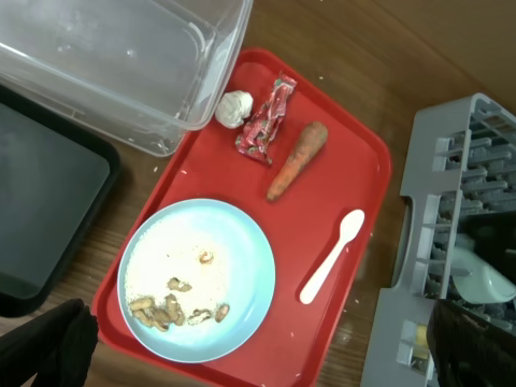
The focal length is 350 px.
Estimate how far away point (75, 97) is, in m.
0.348
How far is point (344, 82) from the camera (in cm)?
54.4
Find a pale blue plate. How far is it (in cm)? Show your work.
Location: (190, 344)
Endpoints: (196, 199), (196, 362)
Size in the image = 362 − 199 = 163 px
Physical size ≈ 18.4 cm
Distance from the camera = focal length × physical size ÷ size in the image = 350 × 18.4 ÷ 163 = 39.5 cm
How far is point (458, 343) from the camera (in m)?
0.080
